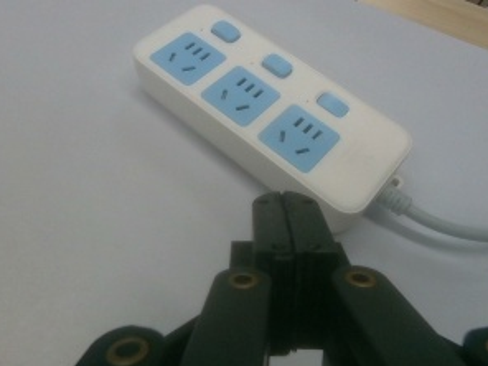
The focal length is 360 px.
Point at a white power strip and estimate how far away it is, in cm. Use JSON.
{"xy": [315, 144], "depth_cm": 19.2}
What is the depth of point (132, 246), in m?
0.189
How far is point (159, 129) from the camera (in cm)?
22.5
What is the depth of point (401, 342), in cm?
5.6
